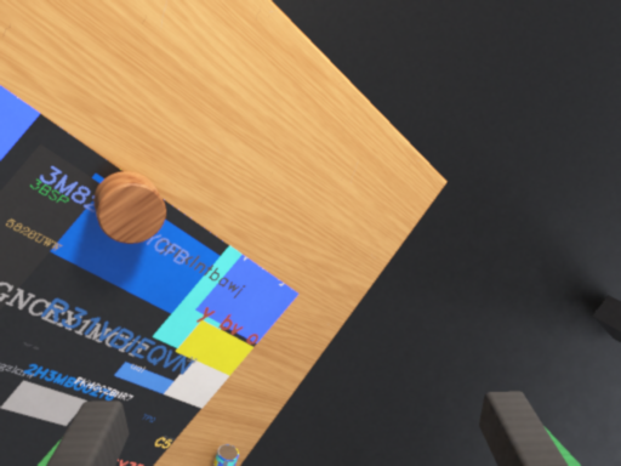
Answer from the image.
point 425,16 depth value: 3.5 feet
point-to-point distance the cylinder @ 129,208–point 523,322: 6.3 feet
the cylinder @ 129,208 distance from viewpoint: 0.9 feet
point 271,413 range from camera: 1.5 feet
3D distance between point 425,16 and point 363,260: 2.8 feet
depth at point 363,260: 1.4 feet
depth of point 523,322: 6.1 feet
